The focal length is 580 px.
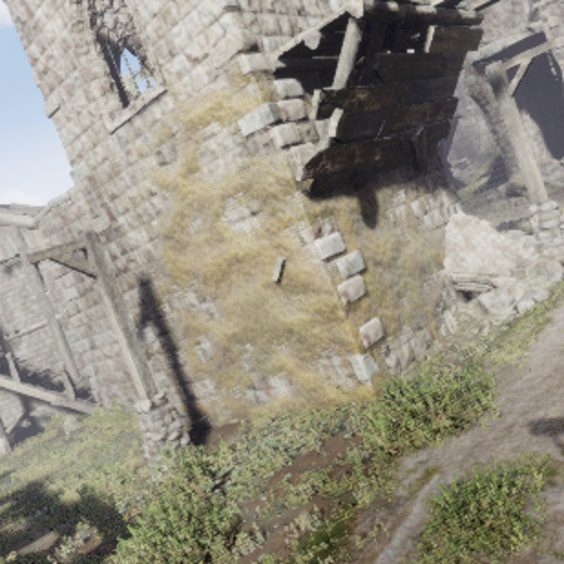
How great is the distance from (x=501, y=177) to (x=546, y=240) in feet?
63.8

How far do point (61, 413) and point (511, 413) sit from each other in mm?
20584

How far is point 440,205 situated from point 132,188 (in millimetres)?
7110

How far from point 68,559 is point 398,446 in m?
6.40

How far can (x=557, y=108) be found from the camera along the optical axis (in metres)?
29.5

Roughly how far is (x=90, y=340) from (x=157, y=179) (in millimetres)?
7870

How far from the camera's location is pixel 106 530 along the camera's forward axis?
10680mm

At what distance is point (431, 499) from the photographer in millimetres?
6696

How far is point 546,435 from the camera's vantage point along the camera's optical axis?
7.11 m

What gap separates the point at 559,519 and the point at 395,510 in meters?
1.78

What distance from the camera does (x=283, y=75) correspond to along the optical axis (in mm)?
10598

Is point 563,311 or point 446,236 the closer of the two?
point 563,311

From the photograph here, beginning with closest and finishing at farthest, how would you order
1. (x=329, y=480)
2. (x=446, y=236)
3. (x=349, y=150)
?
(x=329, y=480), (x=349, y=150), (x=446, y=236)

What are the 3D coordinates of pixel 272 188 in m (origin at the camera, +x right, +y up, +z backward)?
(-0.19, 1.64, -10.33)

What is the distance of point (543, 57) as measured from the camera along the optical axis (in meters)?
29.2

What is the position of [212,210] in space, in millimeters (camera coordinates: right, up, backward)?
(-1387, 1392, -11354)

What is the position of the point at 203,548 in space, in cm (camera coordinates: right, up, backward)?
(-111, -368, -799)

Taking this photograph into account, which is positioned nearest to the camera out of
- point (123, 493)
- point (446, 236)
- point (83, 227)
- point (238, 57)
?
point (238, 57)

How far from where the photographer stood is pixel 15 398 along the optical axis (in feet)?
79.3

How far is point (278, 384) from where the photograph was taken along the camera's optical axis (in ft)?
38.3

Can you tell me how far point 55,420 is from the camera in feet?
76.7

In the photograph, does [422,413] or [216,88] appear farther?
[216,88]
